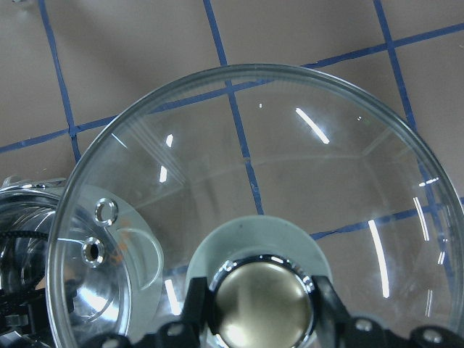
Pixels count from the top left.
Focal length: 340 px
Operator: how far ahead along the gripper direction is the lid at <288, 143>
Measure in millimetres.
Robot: around 324 mm
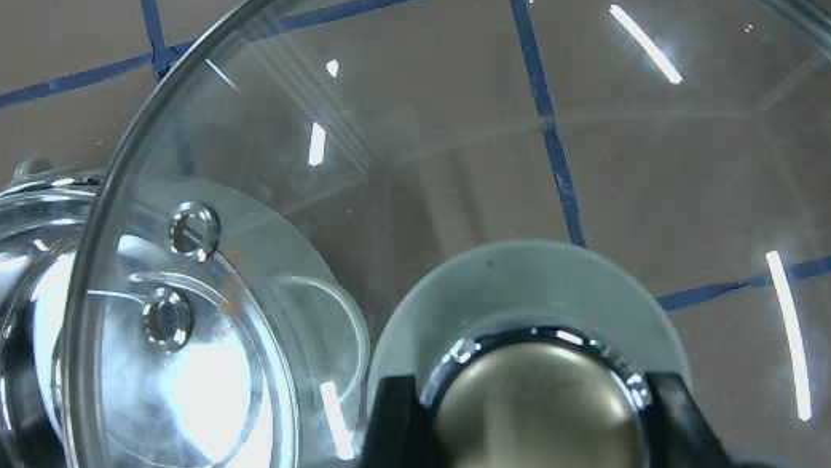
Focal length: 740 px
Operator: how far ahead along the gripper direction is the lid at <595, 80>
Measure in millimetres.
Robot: around 315 mm
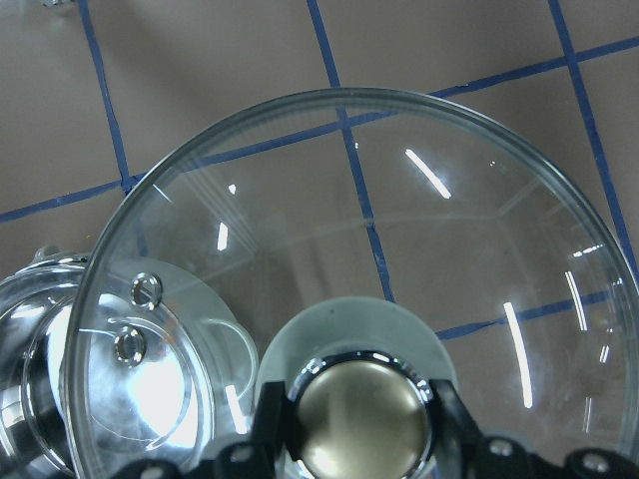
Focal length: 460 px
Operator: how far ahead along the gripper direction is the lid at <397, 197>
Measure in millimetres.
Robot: around 311 mm
